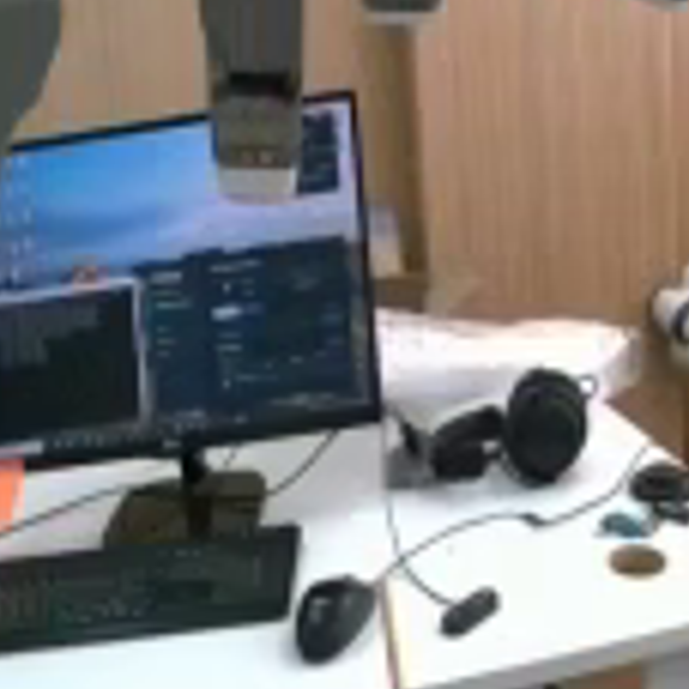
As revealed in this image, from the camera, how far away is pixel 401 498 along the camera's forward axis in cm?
108.7

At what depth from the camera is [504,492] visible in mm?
1062

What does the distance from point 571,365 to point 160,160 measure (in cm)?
61.0

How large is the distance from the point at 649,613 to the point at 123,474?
0.787m

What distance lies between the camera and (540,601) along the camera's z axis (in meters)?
0.843

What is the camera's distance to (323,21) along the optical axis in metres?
2.695

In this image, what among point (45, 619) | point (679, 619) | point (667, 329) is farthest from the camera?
point (667, 329)

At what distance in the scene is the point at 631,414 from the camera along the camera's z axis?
2856 millimetres

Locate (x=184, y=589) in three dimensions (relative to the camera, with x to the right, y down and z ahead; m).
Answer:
(-0.175, 0.201, 0.931)

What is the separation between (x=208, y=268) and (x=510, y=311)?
6.004 feet

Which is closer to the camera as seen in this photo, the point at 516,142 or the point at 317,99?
the point at 317,99

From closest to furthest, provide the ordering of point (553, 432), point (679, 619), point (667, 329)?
point (679, 619) → point (553, 432) → point (667, 329)

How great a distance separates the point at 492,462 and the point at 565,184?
1737mm

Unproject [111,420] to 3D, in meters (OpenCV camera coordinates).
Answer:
(-0.300, 0.072, 1.086)

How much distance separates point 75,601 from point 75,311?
11.47 inches

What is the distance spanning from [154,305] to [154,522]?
0.693ft

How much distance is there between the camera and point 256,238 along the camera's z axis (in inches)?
42.06

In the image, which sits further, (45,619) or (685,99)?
(685,99)

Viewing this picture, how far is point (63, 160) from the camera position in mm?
1080

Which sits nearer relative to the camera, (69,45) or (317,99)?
(317,99)

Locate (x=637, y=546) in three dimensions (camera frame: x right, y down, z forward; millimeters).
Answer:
(318, 164, 906)

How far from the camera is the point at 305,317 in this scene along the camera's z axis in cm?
106.9

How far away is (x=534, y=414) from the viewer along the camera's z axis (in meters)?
1.054
